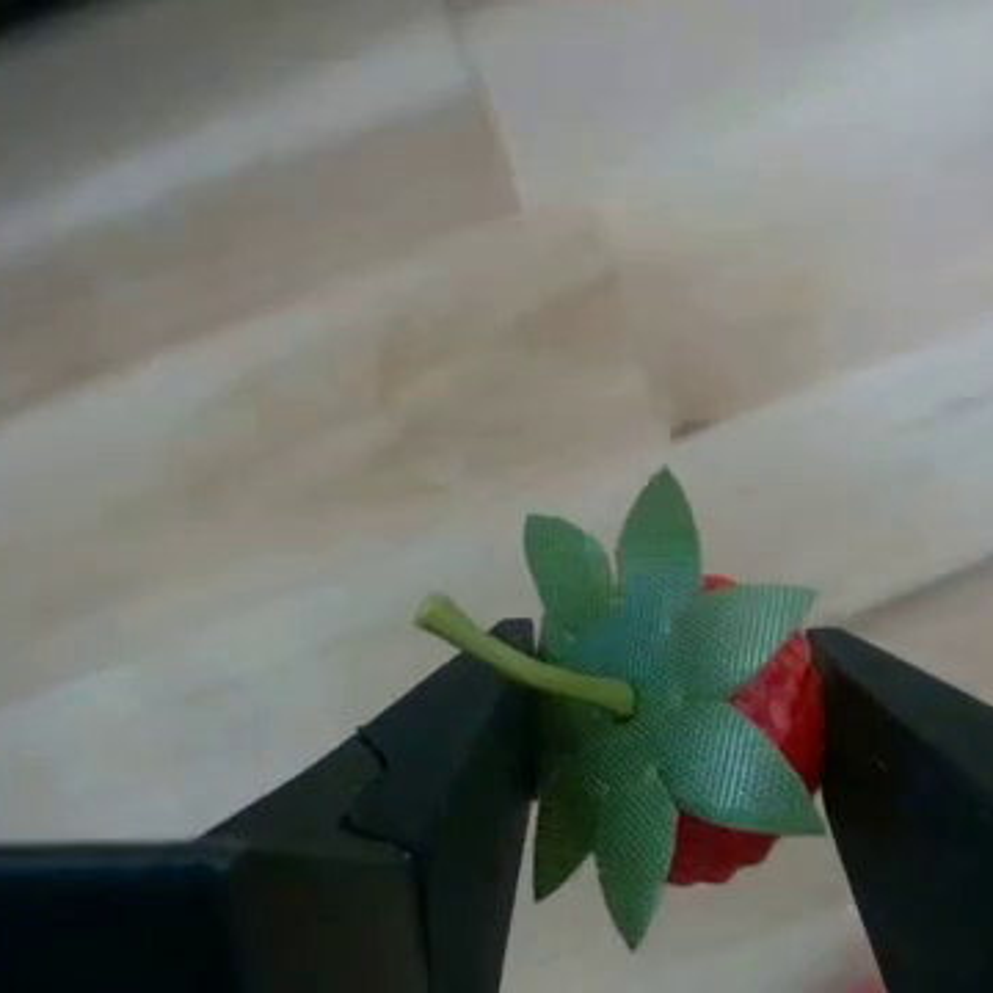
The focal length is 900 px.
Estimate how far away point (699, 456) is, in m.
0.154
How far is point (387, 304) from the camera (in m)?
0.151
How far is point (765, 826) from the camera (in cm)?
8.8
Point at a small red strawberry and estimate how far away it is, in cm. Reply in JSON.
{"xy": [682, 743], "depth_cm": 9.1}
